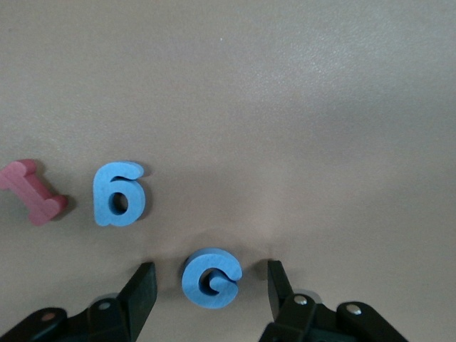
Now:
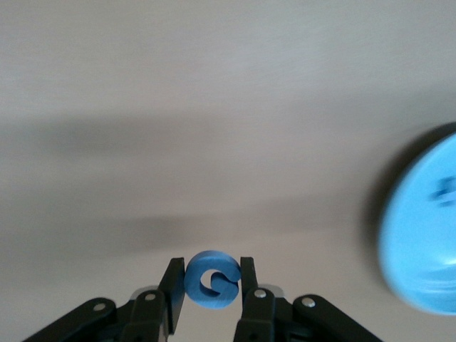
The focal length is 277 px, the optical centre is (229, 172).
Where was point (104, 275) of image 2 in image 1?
[383, 191]
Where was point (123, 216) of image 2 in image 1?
[411, 79]
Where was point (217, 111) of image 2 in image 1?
out of view
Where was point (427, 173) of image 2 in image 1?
out of view
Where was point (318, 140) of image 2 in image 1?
out of view
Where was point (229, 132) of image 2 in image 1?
out of view
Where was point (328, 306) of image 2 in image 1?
on the gripper
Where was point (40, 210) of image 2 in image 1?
[287, 86]
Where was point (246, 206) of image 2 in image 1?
out of view
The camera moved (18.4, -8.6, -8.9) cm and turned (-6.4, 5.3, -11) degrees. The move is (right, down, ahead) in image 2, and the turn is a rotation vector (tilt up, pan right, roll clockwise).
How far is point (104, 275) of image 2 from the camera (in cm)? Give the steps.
Match in image 1: (383, 191)
Lens distortion: small
Corrected for the turn = (383, 191) rotated by (6.4, -5.3, 11) degrees = (347, 185)
Parallax in x = 347 - 104 = 243 px
Pixels from centre = 347 - 229 = 118 px
Depth = (focal length · move right - pixels from centre · move ahead) / parallax = (277 · 18.4 - 118 · (-8.9)) / 243 = (5096.8 - (-1050.2)) / 243 = 6147 / 243 = 25.3 cm
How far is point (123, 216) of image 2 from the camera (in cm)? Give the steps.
Match in image 1: (411, 79)
Lens distortion: small
Corrected for the turn = (411, 79) rotated by (6.4, -5.3, 11) degrees = (399, 84)
Parallax in x = 399 - 123 = 276 px
Pixels from centre = 399 - 229 = 170 px
Depth = (focal length · move right - pixels from centre · move ahead) / parallax = (277 · 18.4 - 170 · (-8.9)) / 276 = (5096.8 - (-1513)) / 276 = 6609.8 / 276 = 23.9 cm
